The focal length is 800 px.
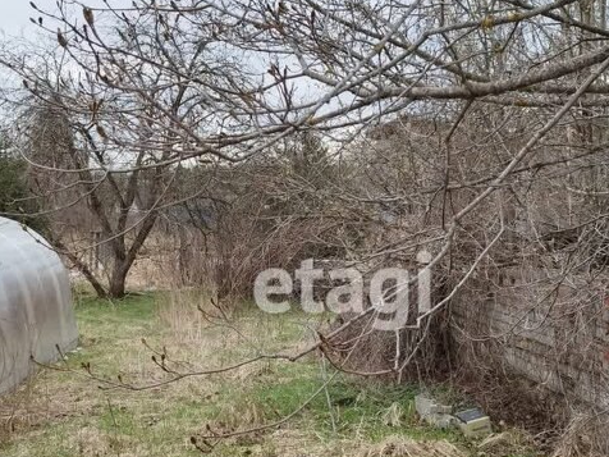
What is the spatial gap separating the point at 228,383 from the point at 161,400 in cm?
82

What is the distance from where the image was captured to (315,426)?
7109 mm

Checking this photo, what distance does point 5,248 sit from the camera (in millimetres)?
9682

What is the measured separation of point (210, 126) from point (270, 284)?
10624 millimetres

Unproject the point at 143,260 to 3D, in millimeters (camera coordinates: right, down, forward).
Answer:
(-3784, 785, 19258)

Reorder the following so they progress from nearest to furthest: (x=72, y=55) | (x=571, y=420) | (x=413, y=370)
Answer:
(x=72, y=55)
(x=571, y=420)
(x=413, y=370)

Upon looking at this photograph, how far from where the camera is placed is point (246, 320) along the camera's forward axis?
499 inches

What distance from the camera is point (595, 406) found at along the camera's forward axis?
18.0ft

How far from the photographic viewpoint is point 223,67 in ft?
10.1

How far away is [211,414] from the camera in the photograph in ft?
24.8

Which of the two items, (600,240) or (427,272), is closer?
(427,272)

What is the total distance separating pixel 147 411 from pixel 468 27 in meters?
6.04

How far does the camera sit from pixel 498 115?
5035 millimetres

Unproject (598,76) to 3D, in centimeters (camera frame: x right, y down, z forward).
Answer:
(94, -48, 257)

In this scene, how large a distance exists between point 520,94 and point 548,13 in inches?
23.8

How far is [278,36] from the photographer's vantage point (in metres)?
3.18

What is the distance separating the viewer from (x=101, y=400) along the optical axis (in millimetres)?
8416

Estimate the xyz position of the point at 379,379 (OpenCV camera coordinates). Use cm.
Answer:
(81, 163, 853)

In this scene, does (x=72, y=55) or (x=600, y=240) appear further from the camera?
(x=600, y=240)

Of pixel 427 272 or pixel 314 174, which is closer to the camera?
pixel 427 272

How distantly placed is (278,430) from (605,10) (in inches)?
248

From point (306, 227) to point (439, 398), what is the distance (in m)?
3.14

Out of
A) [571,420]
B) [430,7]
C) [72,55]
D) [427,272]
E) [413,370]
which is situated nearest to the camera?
[427,272]
